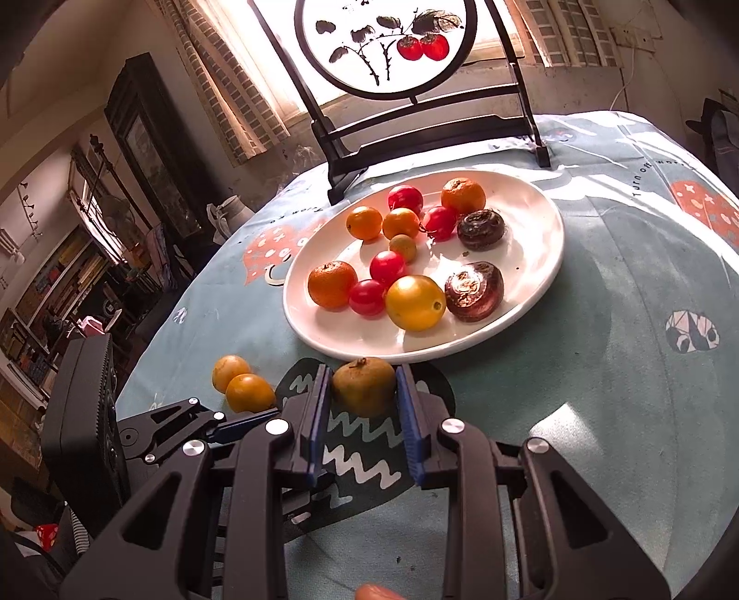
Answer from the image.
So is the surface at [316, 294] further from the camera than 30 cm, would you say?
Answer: No
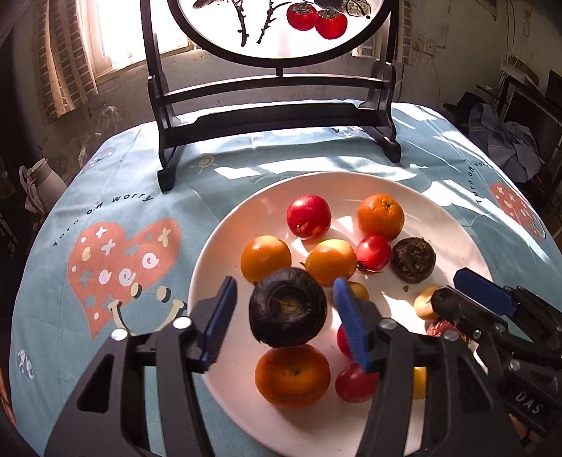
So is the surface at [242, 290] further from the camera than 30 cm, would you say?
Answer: No
